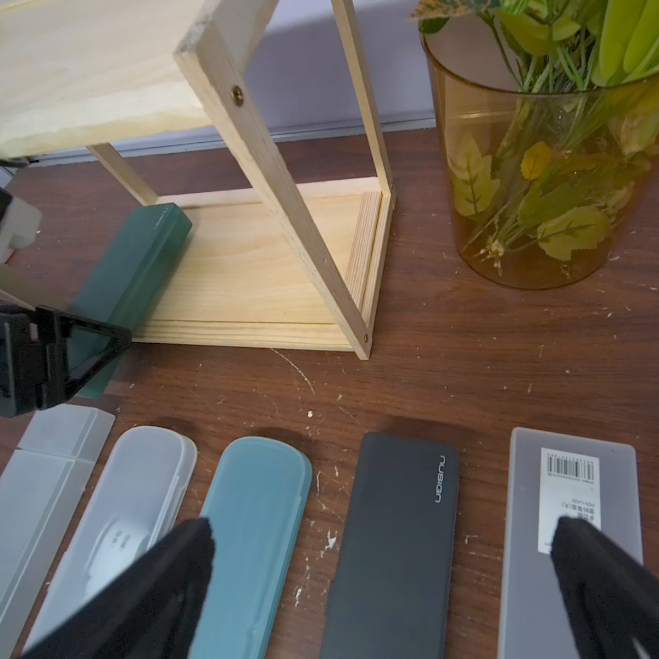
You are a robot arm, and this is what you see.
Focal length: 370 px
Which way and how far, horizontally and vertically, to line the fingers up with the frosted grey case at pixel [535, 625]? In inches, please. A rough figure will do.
4 inches right and 5 inches down.
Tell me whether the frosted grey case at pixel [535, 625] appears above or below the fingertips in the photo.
Below.
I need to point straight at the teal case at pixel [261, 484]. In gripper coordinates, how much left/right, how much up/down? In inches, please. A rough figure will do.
3 inches left and 5 inches down.
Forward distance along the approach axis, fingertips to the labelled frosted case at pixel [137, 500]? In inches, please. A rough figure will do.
Around 6 inches.
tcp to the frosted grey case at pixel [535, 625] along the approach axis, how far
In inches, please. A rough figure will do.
Around 2 inches.
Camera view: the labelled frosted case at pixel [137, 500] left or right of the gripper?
Left.
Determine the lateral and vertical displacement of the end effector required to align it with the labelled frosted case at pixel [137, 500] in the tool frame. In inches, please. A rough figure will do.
7 inches left and 7 inches down.
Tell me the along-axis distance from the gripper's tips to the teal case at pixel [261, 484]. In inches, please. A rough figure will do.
Around 6 inches.
